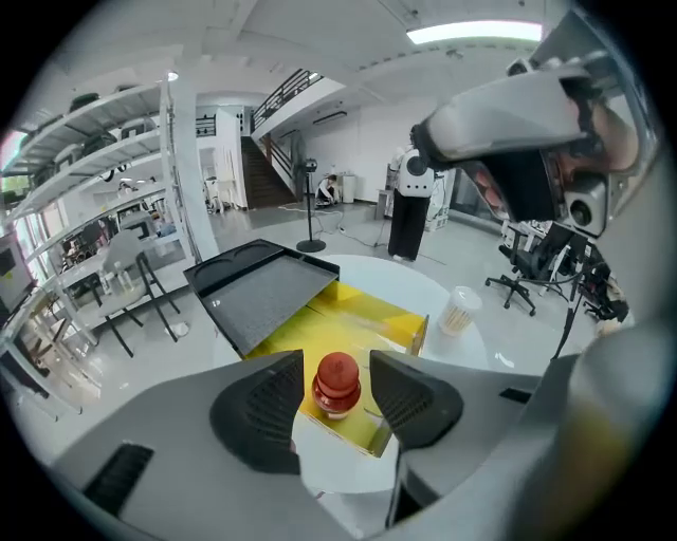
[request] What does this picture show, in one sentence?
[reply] A gripper's two dark fingers are around a small red-topped object above a yellow box with a dark lid on a round white table, in a large room with shelves and a staircase.
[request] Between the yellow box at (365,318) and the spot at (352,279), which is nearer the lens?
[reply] the yellow box at (365,318)
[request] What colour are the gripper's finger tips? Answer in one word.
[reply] Black
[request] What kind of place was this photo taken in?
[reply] It was taken indoors, in a bright, open workshop or lab-like room.
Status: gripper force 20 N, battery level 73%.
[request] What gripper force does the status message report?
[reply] 20 N
